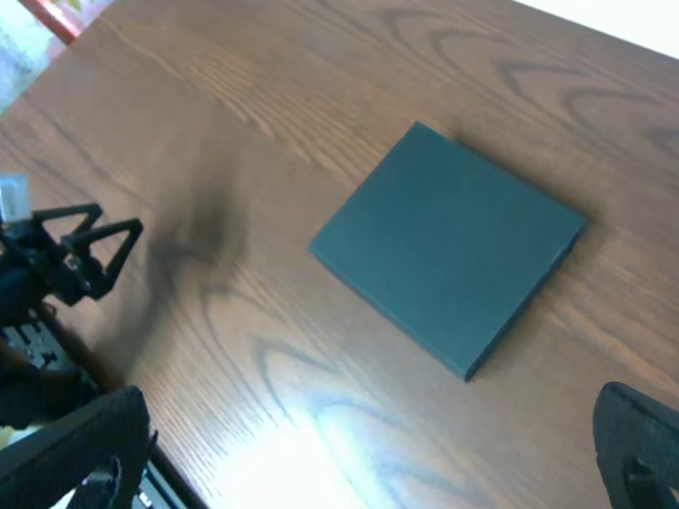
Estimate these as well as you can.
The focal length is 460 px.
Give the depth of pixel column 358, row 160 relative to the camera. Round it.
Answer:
23 in
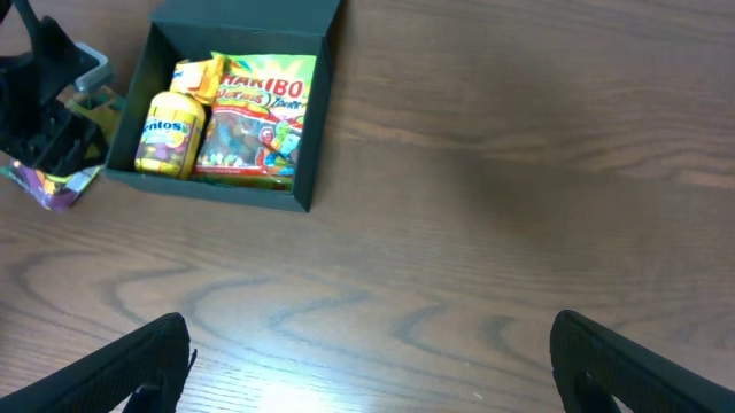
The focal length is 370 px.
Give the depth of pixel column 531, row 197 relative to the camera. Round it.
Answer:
17 in
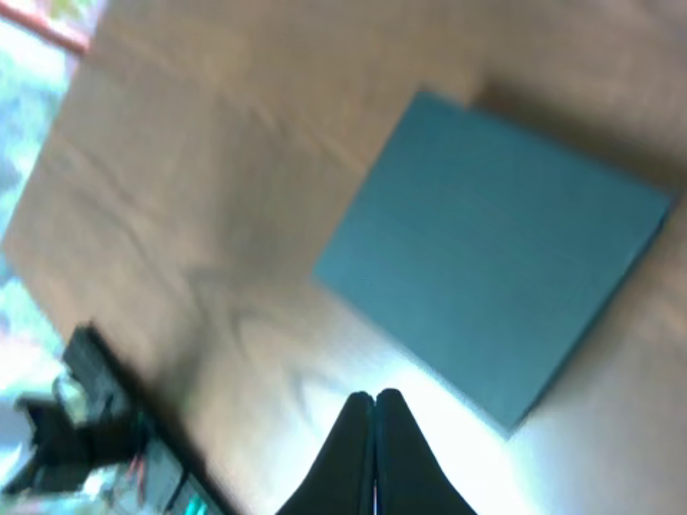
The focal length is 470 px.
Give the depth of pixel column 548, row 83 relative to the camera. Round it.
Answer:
16 in
